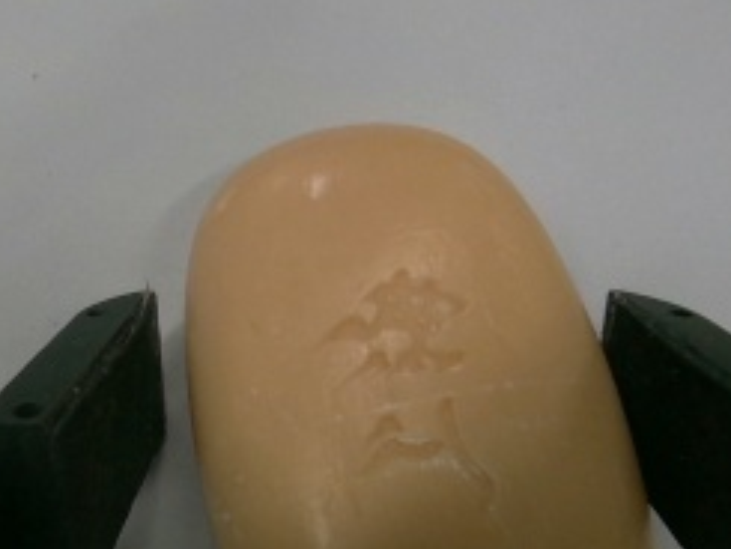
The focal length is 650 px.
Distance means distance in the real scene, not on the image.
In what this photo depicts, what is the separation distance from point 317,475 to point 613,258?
7.1 cm

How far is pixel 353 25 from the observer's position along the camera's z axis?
13.4 cm

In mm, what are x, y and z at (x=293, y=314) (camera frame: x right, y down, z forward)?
(-9, 5, 82)

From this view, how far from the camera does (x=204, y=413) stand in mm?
82

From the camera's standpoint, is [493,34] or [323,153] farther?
[493,34]

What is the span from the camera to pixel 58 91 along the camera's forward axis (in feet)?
0.396

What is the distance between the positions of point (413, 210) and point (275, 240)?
0.063 feet

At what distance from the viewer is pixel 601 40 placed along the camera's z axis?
0.454ft

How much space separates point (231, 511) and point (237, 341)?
21 millimetres

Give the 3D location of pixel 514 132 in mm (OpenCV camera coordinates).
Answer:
(28, -27, 127)

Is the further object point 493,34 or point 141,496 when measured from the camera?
point 493,34

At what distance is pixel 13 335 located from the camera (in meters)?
0.102

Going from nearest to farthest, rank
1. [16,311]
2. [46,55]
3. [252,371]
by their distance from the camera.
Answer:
[252,371] → [16,311] → [46,55]

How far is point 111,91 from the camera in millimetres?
122

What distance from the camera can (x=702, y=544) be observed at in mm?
75

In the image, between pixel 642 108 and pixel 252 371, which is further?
pixel 642 108

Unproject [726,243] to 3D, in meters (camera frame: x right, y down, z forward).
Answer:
(0.065, -0.006, 0.122)

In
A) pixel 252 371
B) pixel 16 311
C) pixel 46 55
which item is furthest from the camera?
pixel 46 55

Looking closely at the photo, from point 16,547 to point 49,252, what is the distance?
0.061m

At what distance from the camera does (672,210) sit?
0.124 meters

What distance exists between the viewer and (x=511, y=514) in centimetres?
7.4

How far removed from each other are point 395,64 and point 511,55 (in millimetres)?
24
